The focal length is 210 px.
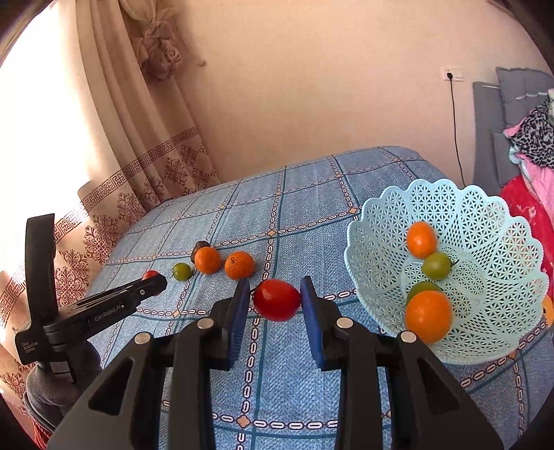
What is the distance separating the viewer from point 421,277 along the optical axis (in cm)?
17.4

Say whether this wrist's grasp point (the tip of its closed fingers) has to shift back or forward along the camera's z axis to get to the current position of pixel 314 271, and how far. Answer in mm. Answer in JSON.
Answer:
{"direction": "forward", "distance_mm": 113}

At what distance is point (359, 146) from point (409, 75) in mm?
542

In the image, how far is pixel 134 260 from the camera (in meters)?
0.398

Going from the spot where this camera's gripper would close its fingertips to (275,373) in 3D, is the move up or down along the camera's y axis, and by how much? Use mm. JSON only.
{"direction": "down", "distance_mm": 97}

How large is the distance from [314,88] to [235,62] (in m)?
0.433

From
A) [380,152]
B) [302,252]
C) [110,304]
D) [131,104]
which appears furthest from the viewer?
[131,104]

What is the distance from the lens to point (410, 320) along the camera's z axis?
0.365 ft

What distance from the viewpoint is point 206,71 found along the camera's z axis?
876 mm

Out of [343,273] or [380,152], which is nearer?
[343,273]

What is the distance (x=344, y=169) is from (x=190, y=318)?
38.8cm

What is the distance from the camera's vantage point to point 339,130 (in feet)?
3.340

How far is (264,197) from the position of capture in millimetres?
439

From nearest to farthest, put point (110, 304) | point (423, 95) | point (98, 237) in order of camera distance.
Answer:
point (110, 304), point (98, 237), point (423, 95)

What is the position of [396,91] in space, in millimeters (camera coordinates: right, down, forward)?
(648, -725, 819)

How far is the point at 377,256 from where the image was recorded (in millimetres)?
197

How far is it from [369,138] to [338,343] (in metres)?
1.194

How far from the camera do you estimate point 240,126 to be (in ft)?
3.512

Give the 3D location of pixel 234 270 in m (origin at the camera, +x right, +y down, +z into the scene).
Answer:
(-0.051, 0.053, 0.259)

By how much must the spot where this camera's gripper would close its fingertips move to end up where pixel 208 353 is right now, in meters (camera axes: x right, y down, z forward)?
(-0.025, 0.009, -0.064)

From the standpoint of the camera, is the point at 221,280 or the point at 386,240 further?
the point at 221,280

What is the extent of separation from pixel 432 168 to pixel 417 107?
903mm

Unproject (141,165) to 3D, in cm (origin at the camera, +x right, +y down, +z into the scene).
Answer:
(-52.1, -24.5, 68.7)

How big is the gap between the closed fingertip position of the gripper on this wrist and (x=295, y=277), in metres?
0.124

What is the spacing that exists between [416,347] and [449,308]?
82 mm

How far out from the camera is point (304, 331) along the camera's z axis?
190 millimetres

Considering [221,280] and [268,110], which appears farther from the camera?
[268,110]
